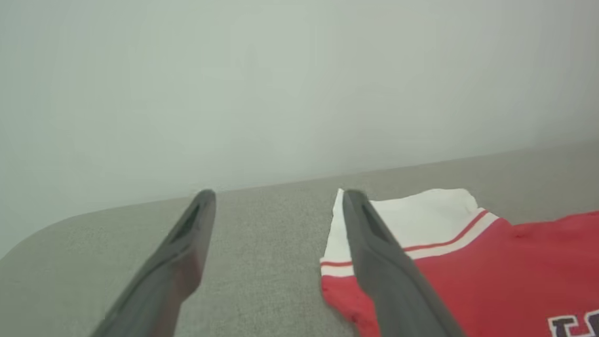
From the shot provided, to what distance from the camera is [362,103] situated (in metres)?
0.57

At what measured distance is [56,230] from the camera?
0.39 metres

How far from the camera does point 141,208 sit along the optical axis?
16.03 inches

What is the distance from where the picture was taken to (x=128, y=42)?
1.548 ft

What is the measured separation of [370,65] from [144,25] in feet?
1.18

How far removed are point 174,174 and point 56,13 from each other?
0.971 ft

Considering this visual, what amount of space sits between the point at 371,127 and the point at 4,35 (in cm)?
60.2

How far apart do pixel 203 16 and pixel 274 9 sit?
0.11 meters

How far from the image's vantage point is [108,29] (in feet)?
1.51

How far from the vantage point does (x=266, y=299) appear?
0.793 ft

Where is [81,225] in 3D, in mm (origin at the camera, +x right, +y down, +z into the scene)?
(-284, 74, 385)

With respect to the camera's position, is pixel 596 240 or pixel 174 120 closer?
pixel 596 240

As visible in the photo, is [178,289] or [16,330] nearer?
[178,289]

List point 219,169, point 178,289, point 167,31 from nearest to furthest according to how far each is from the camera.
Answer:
point 178,289 → point 167,31 → point 219,169

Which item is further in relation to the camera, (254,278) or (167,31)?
(167,31)

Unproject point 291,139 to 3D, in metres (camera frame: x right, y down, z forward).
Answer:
(-0.014, -0.051, 0.574)

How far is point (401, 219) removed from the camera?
0.32 m

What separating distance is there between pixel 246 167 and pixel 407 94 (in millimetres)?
312

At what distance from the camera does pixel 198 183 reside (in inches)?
22.48

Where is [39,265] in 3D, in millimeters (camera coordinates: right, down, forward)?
(-287, 107, 316)

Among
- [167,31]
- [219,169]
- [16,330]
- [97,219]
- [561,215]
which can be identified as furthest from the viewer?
[219,169]

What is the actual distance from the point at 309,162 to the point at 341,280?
0.36m

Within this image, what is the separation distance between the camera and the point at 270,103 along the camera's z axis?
0.54 metres
